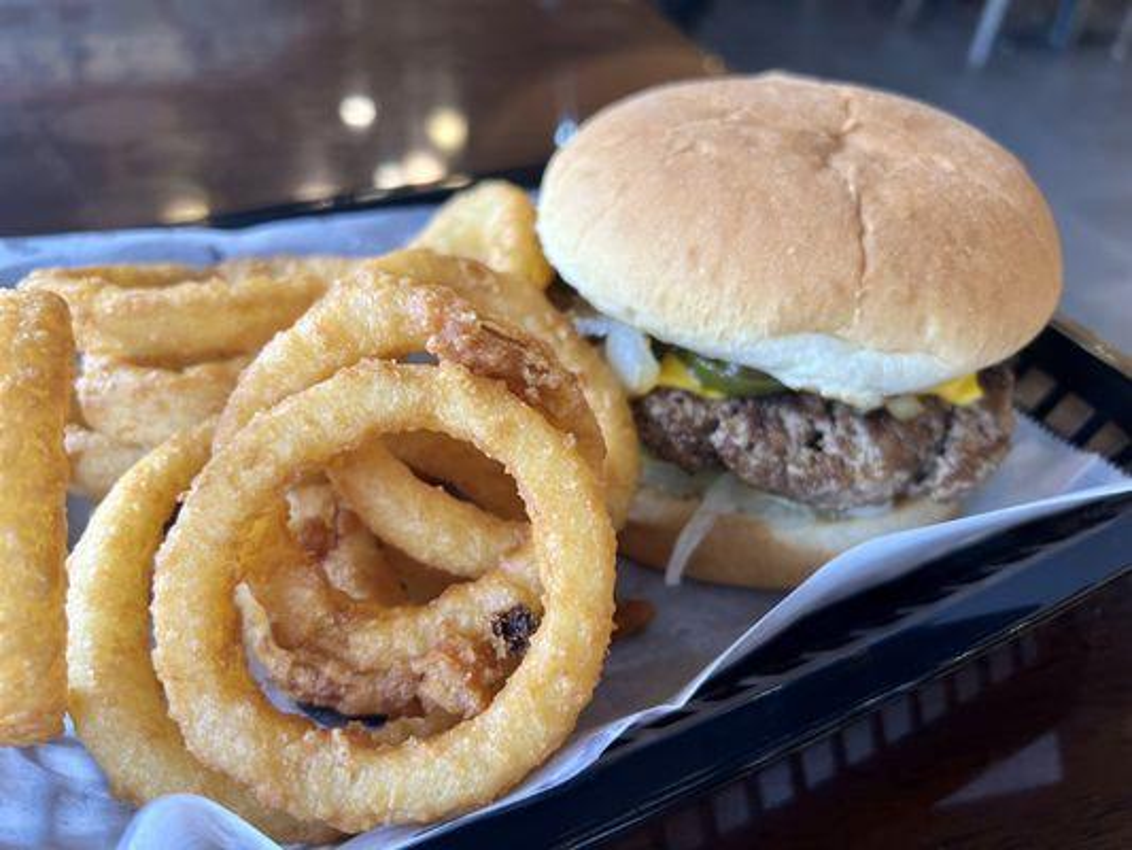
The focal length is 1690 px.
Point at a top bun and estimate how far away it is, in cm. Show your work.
Location: (803, 232)
Edges: (544, 185), (1058, 279)
Span in pixels = sqrt((1058 - 544)^2 + (279 - 185)^2) = 523 px
Physical span: about 10.6 cm
Distance = focal length * physical span / span in pixels = 1690 * 10.6 / 523 = 34.3 cm
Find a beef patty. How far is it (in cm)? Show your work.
Location: (833, 443)
Edges: (642, 438), (1007, 447)
Span in pixels = sqrt((1007 - 642)^2 + (447 - 438)^2) = 365 px
Physical span: about 7.5 cm
Distance = focal length * physical span / span in pixels = 1690 * 7.5 / 365 = 34.7 cm
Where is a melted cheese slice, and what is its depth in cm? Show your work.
Location: (695, 385)
Edges: (657, 377), (980, 389)
Span in pixels = sqrt((980 - 657)^2 + (389 - 377)^2) = 323 px
Physical span: about 6.8 cm
Distance = focal length * physical span / span in pixels = 1690 * 6.8 / 323 = 35.6 cm
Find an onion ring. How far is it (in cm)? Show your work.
Location: (345, 753)
Edges: (209, 761), (566, 438)
Span in pixels = sqrt((566 - 209)^2 + (761 - 438)^2) = 481 px
Physical span: about 8.0 cm
Distance = focal length * physical span / span in pixels = 1690 * 8.0 / 481 = 28.1 cm
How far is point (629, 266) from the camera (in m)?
0.342
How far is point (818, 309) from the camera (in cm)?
33.1
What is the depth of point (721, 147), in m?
0.354
